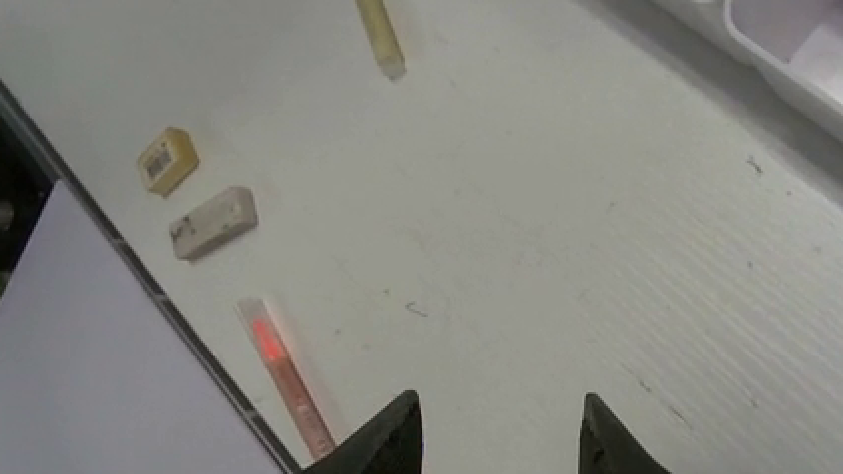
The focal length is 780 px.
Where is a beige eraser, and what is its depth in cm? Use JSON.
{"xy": [170, 160], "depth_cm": 42.9}
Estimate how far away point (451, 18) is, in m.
0.357
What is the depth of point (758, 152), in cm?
29.2
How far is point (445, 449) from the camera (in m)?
0.355
